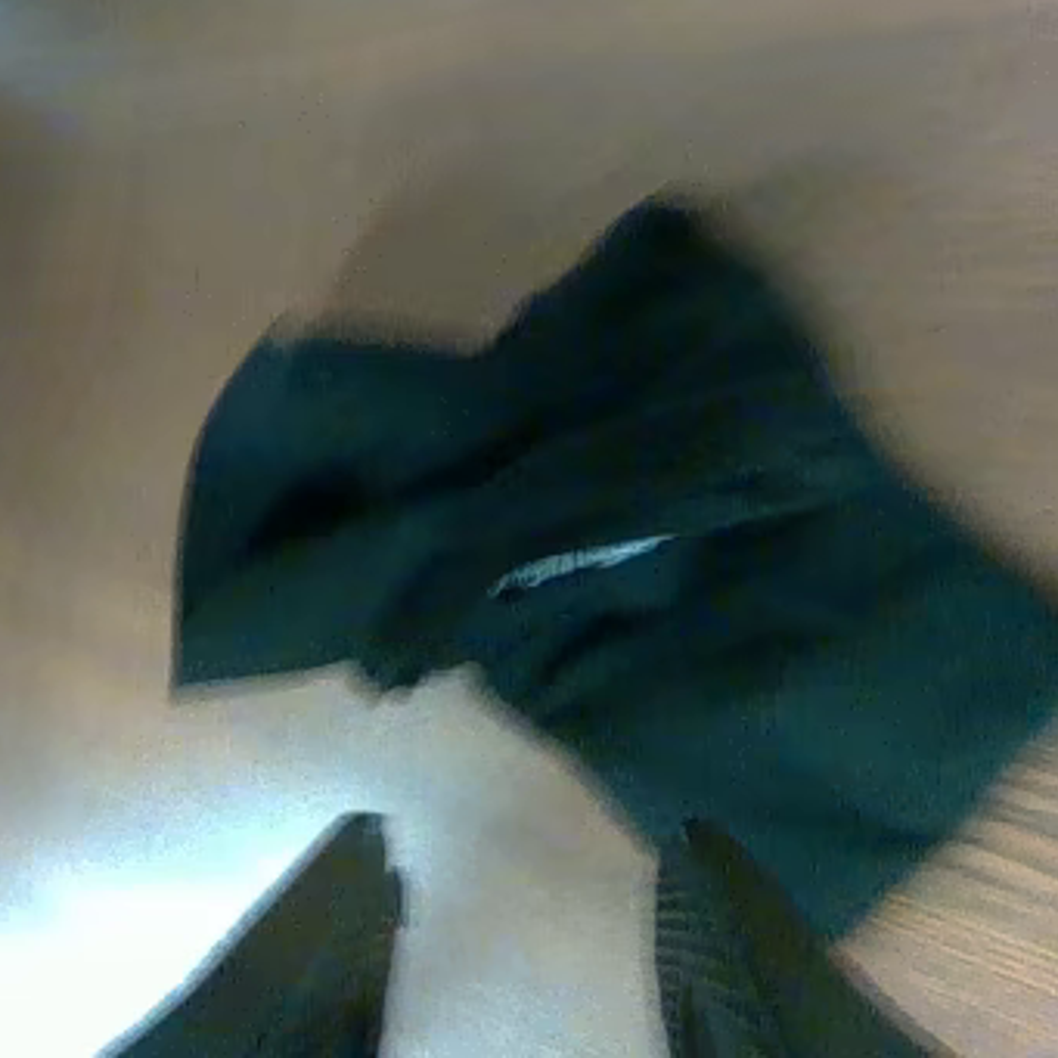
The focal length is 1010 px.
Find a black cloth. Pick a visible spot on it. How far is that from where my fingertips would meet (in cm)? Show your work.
Where the fingertips would meet: at (519, 865), depth ~ 9.5 cm
Black cloth: at (587, 510), depth ~ 35.0 cm
Forward = object depth - fingertip depth = 35.0 - 9.5 = 25.5 cm
Right of the fingertips ~ 2.3 cm
Down from the fingertips ~ -3.0 cm
Distance = sqrt(forward**2 + right**2 + down**2) = sqrt(25.5**2 + 2.3**2 + (-3.0)**2) = 25.8 cm
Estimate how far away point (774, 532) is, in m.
0.334
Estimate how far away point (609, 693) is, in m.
0.354
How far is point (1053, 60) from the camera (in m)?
0.326
